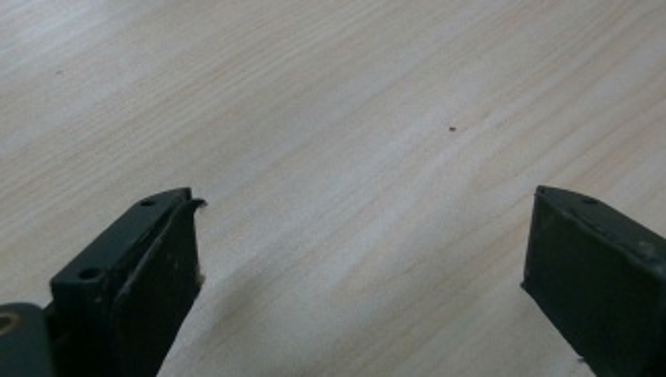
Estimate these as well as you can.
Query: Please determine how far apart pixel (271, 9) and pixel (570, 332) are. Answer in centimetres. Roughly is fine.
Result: Approximately 14 centimetres.
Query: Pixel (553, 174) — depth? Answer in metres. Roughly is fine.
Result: Approximately 0.13 metres.
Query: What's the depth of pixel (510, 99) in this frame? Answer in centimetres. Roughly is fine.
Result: Approximately 15 centimetres.
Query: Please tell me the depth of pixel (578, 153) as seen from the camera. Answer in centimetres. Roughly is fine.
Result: Approximately 14 centimetres.
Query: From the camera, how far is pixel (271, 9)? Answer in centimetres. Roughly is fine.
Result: Approximately 16 centimetres.
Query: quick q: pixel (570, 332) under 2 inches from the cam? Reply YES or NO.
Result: NO.
